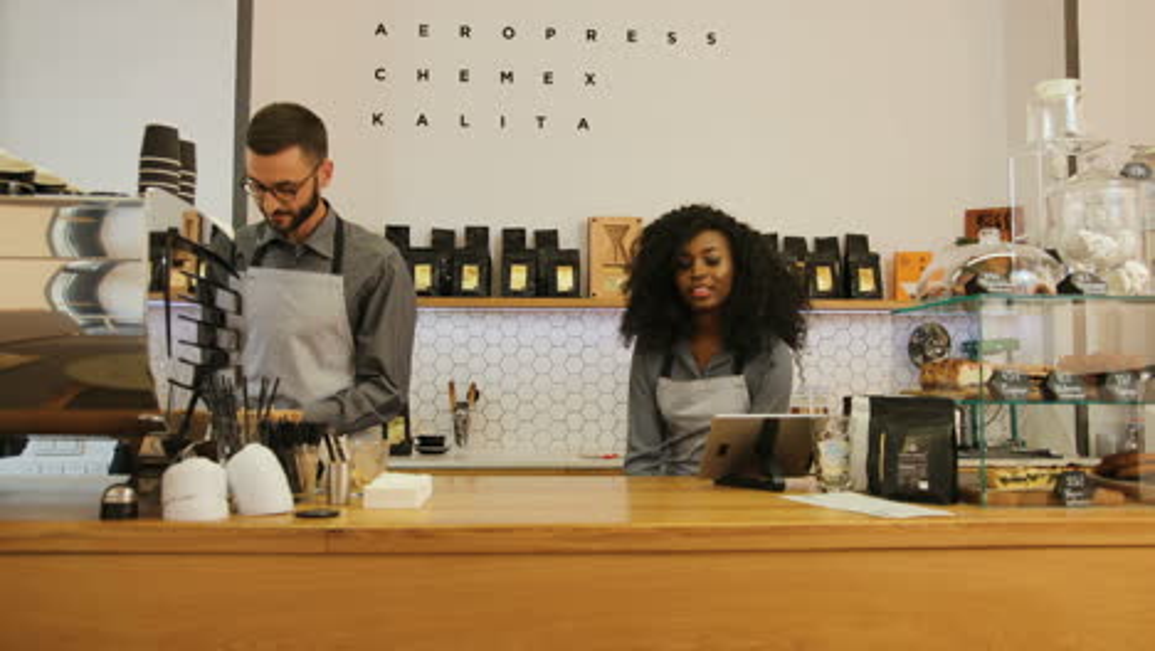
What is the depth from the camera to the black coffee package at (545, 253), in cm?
387.3
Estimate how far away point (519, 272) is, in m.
3.82
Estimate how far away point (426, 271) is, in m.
3.77
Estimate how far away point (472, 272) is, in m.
3.79
